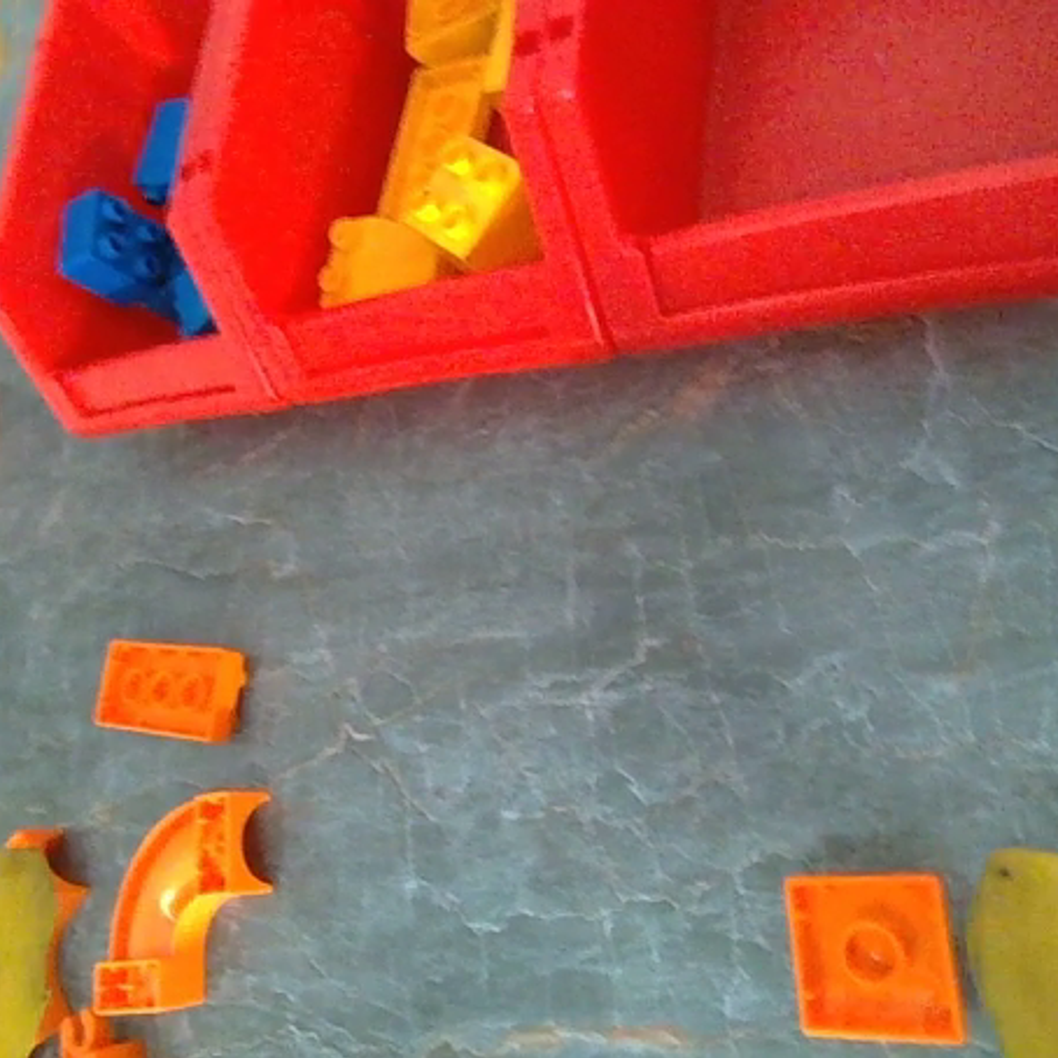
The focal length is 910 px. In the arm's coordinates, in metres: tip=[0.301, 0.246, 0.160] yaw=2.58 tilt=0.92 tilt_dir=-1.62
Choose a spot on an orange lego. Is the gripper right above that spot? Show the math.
Orange lego: pixel (870, 933)
Spot straight below the gripper: (832, 868)
Offset right in the picture: about 0.006 m
Offset up in the picture: about -0.013 m
Picture right, in the arm's axes = (cos(yaw), sin(yaw)) = (cos(2.58), sin(2.58)) = (-0.846, 0.533)
Picture up, in the arm's axes = (-sin(yaw), cos(yaw)) = (-0.533, -0.846)
Move = offset right * picture right + offset up * picture up = 0.006 * (-0.846, 0.533) + (-0.013) * (-0.533, -0.846) = (0.002, 0.014) m
Target = tip + move = (0.301, 0.246) + (0.002, 0.014) = (0.303, 0.260) m
Distance to move = sqrt(0.002^2 + 0.014^2) = 0.014 m
Lined up (within 0.02 m)? 0.014 < 0.02, so yes
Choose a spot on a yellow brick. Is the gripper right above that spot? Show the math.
Yellow brick: pixel (471, 210)
Spot straight below the gripper: (832, 868)
Offset right in the picture: about -0.073 m
Offset up in the picture: about 0.178 m
Picture right, in the arm's axes = (cos(yaw), sin(yaw)) = (cos(2.58), sin(2.58)) = (-0.846, 0.533)
Picture up, in the arm's axes = (-sin(yaw), cos(yaw)) = (-0.533, -0.846)
Move = offset right * picture right + offset up * picture up = -0.073 * (-0.846, 0.533) + 0.178 * (-0.533, -0.846) = (-0.033, -0.189) m
Target = tip + move = (0.301, 0.246) + (-0.033, -0.189) = (0.268, 0.057) m
Distance to move = sqrt((-0.033)^2 + (-0.189)^2) = 0.192 m
Lined up (within 0.02 m)? 0.192 >= 0.02, so no
